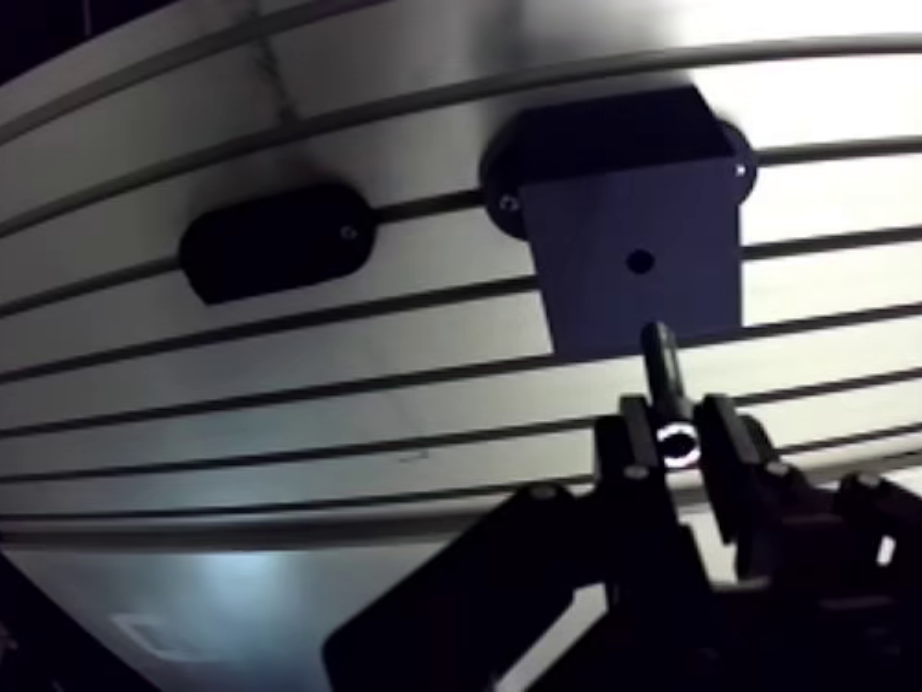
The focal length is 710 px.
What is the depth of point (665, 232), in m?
0.240
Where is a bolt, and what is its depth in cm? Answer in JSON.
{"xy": [661, 363], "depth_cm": 19.2}
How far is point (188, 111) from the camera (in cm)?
27.2
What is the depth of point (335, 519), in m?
0.467
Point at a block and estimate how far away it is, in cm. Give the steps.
Pixel: (604, 199)
Edges: (521, 240), (740, 206)
Size in the image = √((740 − 521)² + (240 − 206)²) = 222 px
Actual size ≈ 7.6 cm
Distance from the camera = focal length × actual size ÷ size in the image = 710 × 7.6 ÷ 222 = 24.3 cm
